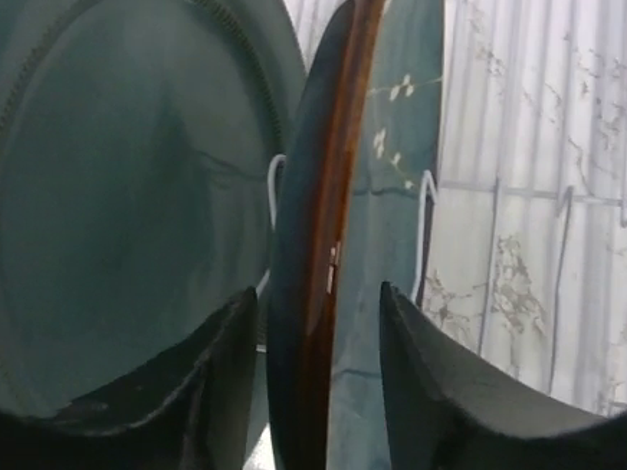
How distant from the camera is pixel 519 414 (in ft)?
0.222

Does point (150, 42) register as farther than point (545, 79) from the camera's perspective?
No

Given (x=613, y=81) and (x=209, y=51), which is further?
(x=613, y=81)

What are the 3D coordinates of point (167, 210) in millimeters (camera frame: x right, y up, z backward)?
(-51, 9, -197)

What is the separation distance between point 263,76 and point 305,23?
0.117m

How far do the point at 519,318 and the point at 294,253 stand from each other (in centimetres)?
22.6

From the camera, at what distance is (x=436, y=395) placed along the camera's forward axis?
0.078m

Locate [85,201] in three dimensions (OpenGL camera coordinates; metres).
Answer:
(-0.065, 0.009, -0.160)

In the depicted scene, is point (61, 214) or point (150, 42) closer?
point (61, 214)

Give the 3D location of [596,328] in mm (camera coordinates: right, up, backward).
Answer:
(146, -48, -288)

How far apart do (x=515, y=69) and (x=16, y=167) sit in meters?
0.275

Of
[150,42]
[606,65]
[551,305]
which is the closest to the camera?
[150,42]

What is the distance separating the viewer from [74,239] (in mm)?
157

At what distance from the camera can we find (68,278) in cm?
15.6

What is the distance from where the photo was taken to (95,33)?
156mm

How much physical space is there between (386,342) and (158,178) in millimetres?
106

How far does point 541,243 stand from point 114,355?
8.84 inches

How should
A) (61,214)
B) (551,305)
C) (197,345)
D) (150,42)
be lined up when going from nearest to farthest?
(197,345) → (61,214) → (150,42) → (551,305)

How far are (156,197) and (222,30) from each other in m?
0.071

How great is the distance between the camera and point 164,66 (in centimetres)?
18.8

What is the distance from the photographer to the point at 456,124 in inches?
12.54

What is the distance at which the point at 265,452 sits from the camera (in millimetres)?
300

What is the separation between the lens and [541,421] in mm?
40
